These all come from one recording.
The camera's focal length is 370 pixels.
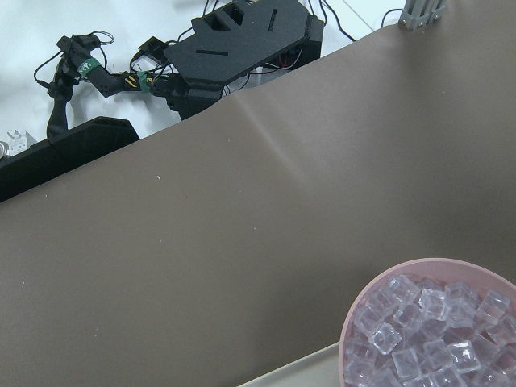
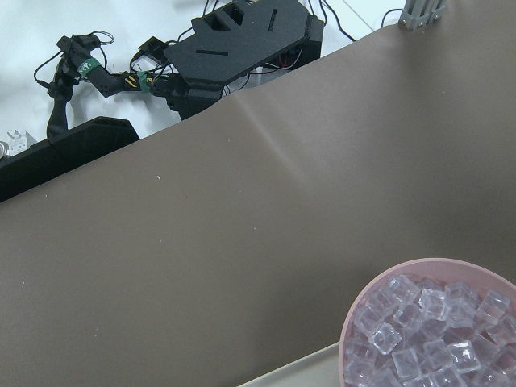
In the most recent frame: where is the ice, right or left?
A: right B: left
A
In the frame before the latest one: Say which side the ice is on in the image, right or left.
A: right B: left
A
